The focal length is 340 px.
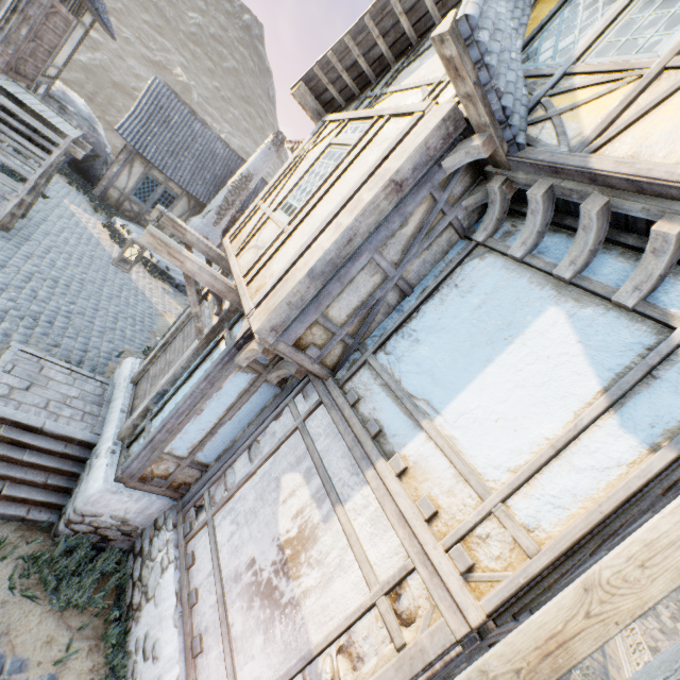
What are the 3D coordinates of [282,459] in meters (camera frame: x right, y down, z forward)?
(-0.71, 1.46, 4.16)

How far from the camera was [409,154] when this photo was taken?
3.32 metres

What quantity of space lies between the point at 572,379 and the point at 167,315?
39.9 feet

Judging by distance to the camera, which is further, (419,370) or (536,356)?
(419,370)

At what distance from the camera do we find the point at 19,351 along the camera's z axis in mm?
5426

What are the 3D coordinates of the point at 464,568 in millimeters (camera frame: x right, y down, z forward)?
(897, 1645, 2443)

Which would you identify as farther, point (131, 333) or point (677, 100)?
point (131, 333)

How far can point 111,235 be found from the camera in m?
13.3

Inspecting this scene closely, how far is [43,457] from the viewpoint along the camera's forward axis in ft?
15.4

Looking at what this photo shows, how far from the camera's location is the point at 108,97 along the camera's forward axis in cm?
4059

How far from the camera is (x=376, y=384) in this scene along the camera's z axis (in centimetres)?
378

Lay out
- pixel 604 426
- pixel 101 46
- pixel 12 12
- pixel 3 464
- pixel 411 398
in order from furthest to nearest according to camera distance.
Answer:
pixel 101 46 > pixel 12 12 > pixel 3 464 > pixel 411 398 > pixel 604 426

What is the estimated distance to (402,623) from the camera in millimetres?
2578

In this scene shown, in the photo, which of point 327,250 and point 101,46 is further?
point 101,46

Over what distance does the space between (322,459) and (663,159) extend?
3.81 meters

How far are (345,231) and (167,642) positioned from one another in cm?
484

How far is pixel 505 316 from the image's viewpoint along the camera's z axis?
3189 mm

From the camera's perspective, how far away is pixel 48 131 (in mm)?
8039

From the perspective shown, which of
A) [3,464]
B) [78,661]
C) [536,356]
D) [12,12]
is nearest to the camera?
[536,356]

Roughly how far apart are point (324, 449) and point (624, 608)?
263cm

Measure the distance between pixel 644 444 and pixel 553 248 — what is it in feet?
6.05

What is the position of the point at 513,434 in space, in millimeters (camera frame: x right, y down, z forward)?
(1375, 744, 2691)

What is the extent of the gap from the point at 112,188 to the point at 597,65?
60.2 ft
